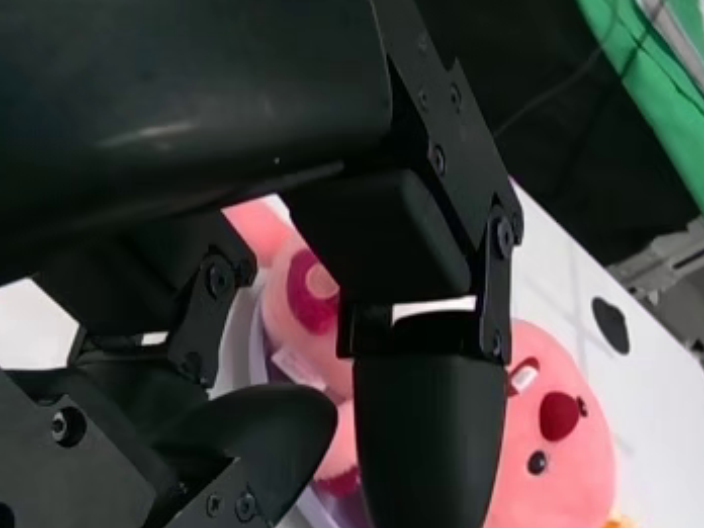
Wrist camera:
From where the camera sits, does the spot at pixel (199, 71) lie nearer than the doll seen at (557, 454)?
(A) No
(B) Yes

(B)

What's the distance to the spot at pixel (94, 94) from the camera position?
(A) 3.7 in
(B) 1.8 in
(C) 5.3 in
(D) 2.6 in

(D)

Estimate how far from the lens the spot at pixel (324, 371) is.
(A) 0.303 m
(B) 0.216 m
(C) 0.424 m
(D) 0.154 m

(A)

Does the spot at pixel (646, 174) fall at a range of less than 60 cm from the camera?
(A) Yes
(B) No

(B)

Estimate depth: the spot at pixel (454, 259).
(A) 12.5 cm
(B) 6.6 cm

(A)

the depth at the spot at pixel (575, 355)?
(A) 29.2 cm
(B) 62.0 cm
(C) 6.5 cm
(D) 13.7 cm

(B)

